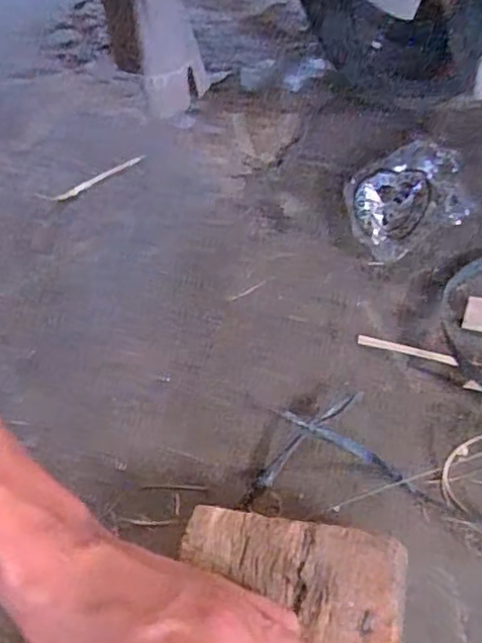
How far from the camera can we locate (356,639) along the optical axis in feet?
0.92

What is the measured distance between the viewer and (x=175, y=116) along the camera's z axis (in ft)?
2.03

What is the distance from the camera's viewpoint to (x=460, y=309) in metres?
0.44

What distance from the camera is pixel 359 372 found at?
42.7 cm

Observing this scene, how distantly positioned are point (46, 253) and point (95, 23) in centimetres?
34.1

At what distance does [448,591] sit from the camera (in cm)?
33.1

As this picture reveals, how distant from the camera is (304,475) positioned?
380 millimetres

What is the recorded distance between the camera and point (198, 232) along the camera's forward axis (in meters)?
0.53

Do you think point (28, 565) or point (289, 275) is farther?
point (289, 275)

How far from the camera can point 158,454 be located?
404mm

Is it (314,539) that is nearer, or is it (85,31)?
(314,539)

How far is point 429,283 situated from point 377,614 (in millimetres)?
247

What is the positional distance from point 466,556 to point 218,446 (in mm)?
156

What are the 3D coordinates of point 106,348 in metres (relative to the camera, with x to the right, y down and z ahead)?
(-0.094, 0.019, 0.463)

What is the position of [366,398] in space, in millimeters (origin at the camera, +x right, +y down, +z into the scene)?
(80, 49, 412)

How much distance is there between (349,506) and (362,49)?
0.41m

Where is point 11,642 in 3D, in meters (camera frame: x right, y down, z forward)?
(-0.120, 0.169, 0.345)

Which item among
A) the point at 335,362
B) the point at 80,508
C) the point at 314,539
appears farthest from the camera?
the point at 335,362

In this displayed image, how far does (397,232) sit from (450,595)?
255mm

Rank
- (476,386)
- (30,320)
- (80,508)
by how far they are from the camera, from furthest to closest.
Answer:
(30,320), (476,386), (80,508)

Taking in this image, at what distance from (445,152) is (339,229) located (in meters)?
0.10

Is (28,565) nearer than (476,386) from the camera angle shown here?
Yes

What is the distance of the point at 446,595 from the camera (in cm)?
33.0
